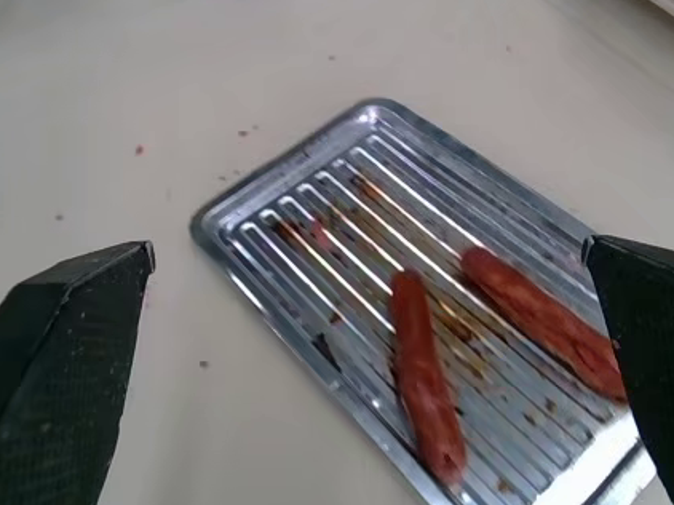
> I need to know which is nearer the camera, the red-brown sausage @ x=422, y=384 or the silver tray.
The red-brown sausage.
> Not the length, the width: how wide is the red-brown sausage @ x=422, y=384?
About 0.019 m.
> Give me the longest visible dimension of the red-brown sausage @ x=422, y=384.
About 0.091 m.
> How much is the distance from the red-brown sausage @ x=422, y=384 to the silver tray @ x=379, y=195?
About 0.109 m.
